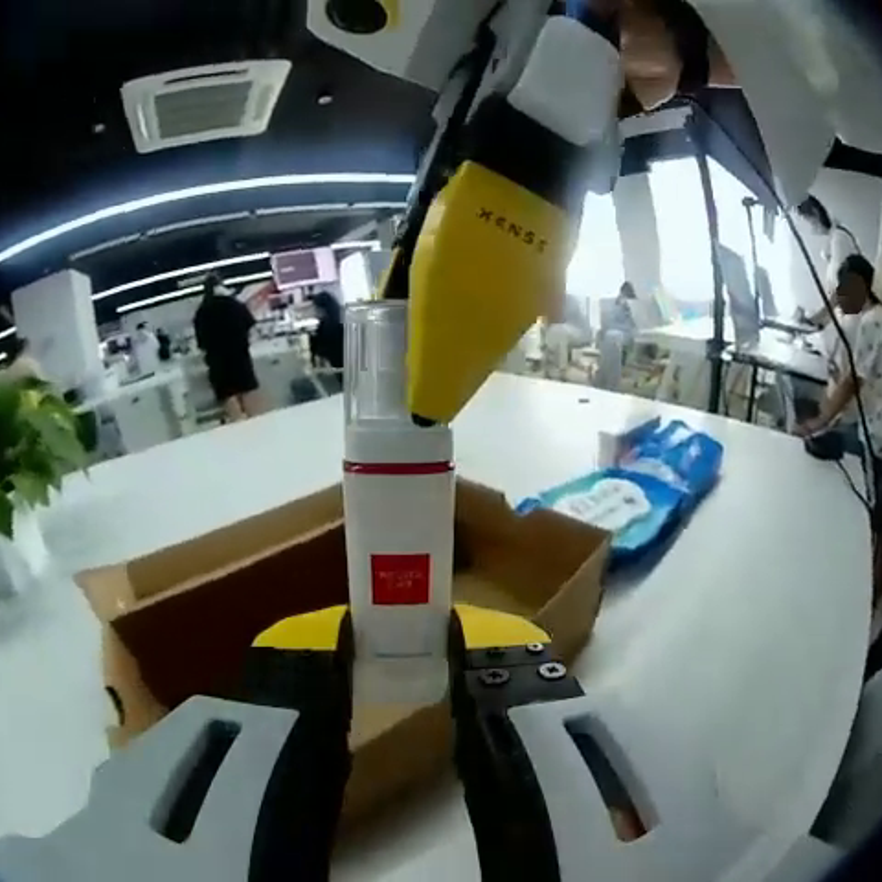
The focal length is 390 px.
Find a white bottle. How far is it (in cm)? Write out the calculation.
Position in the image: (399, 469)
Edge pixels: (344, 502), (452, 502)
Apparent span = 452 - 344 = 108 px
Real span ≈ 2.8 cm
Distance = focal length × real span / apparent span = 390 × 2.8 / 108 = 10.1 cm
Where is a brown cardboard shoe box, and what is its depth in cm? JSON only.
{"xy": [182, 610], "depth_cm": 20.4}
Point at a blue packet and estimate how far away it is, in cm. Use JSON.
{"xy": [640, 497], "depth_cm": 32.8}
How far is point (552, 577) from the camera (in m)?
0.258
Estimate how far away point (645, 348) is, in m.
2.899
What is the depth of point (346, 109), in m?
2.493
